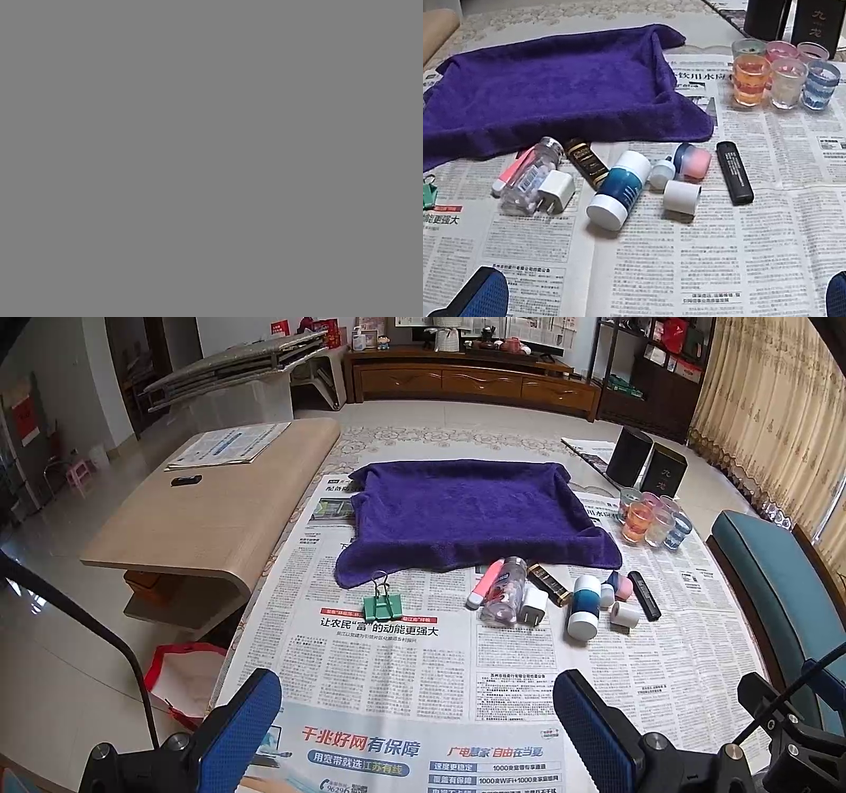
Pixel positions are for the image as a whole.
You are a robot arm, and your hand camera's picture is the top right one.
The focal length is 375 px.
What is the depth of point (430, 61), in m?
0.593
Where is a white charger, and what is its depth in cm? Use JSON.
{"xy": [556, 190], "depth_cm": 34.6}
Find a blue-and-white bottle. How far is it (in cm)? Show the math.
Pixel: (617, 190)
Edges: (599, 226), (641, 154)
Apparent size = sqrt((641 - 599)^2 + (226 - 154)^2) = 83 px
Actual size: about 8.0 cm
Distance = focal length * actual size / apparent size = 375 * 8.0 / 83 = 36.1 cm
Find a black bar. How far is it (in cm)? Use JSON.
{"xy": [734, 172], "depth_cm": 38.0}
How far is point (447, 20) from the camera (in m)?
0.657
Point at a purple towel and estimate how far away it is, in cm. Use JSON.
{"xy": [556, 90], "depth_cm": 49.2}
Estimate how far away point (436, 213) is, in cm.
35.2
